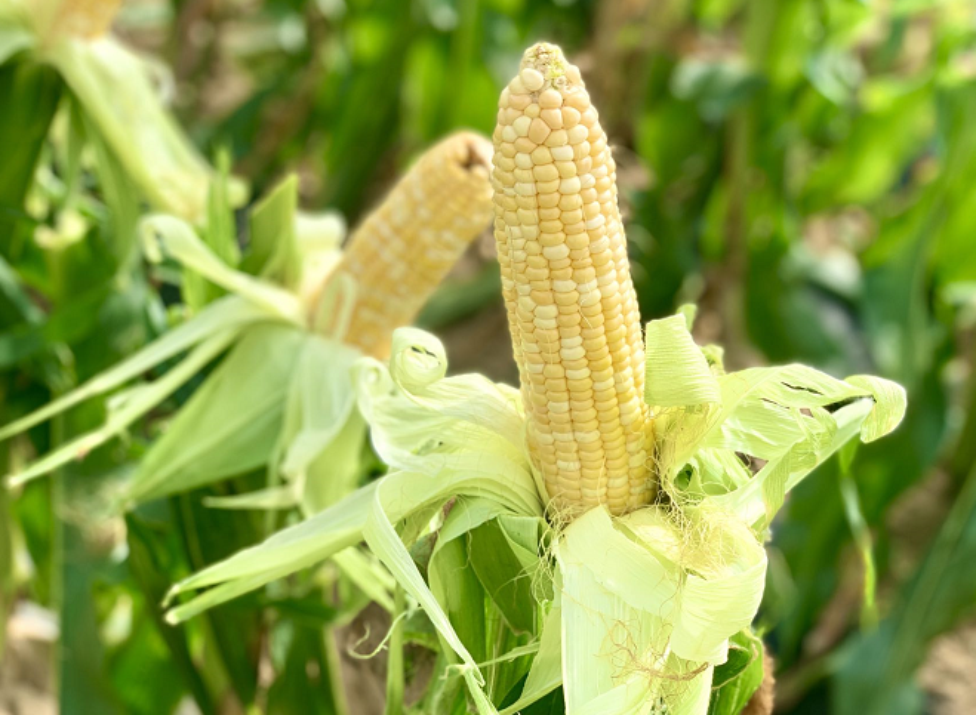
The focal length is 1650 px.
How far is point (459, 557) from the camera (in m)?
0.646
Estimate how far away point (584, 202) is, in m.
0.586
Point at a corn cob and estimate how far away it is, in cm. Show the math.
Location: (567, 292)
Edges: (536, 48), (612, 509)
Span in the image = √((612 - 536)² + (509 - 48)²) = 467 px
True span ≈ 17.0 cm
Distance = focal length × true span / span in the image = 1650 × 17.0 / 467 = 60.1 cm
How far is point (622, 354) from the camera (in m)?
0.617
